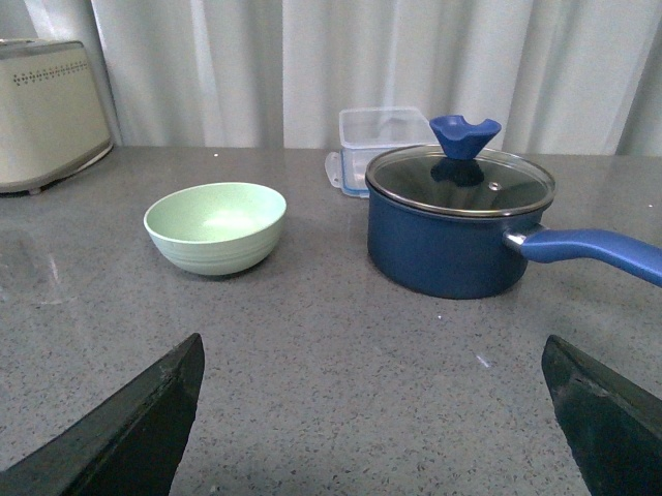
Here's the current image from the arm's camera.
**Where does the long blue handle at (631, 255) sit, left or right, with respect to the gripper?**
right

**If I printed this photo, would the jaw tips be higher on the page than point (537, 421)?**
yes

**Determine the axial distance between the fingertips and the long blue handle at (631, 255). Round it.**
14 cm

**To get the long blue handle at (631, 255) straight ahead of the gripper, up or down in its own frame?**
down

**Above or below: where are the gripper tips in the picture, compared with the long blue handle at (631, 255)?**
below

